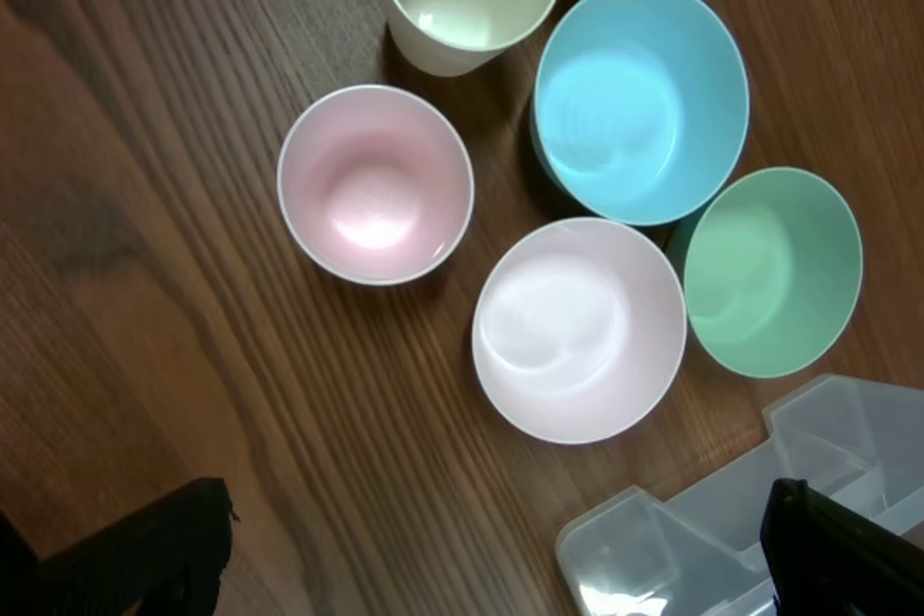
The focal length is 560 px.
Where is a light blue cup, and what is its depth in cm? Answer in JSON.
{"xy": [642, 101], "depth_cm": 32.4}
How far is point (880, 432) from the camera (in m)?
0.32
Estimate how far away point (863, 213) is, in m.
0.38
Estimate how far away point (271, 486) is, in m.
0.31
